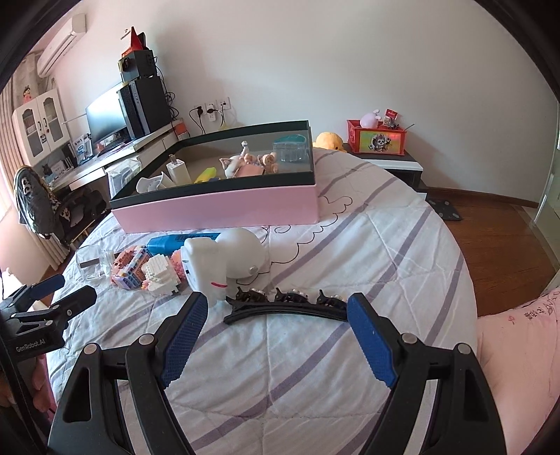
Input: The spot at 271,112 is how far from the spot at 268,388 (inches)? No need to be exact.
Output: Approximately 54 in.
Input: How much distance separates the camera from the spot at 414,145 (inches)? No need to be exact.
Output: Approximately 46 in.
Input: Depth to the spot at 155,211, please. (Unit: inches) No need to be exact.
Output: Approximately 9 in.
